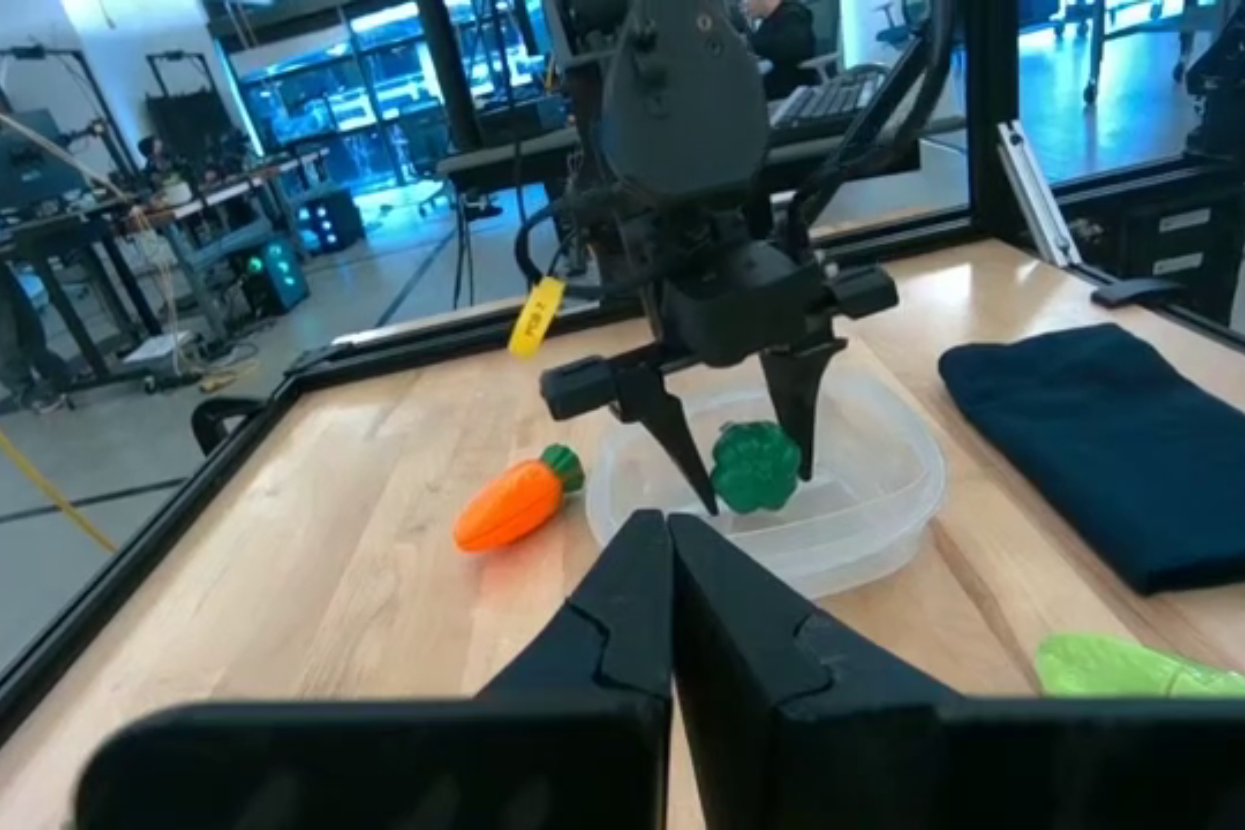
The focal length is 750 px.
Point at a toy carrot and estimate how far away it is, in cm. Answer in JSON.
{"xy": [519, 499], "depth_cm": 44.5}
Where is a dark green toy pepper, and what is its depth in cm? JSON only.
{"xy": [755, 453], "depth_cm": 38.5}
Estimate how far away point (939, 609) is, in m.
0.326
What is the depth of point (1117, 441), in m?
0.380
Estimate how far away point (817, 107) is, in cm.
107.4
